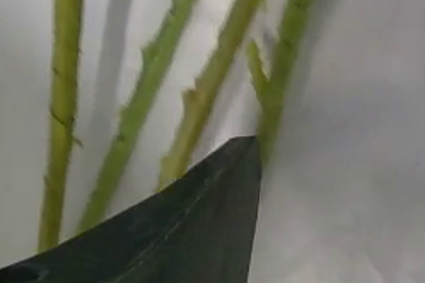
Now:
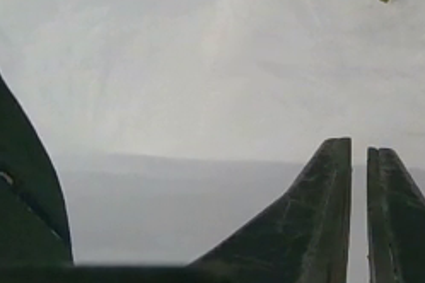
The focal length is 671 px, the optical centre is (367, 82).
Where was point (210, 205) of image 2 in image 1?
out of view
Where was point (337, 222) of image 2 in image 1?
on the gripper
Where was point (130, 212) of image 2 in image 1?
out of view
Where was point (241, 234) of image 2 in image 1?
on the gripper
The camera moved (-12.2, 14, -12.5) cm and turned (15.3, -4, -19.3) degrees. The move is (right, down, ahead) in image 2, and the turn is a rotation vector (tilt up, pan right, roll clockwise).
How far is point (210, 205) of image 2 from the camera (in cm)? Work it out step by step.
In image 1: out of view, so can't triangulate
Estimated depth: about 31.6 cm
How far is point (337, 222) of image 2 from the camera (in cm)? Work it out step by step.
In image 1: it moves with the camera, so can't triangulate
Estimated depth: about 9.8 cm
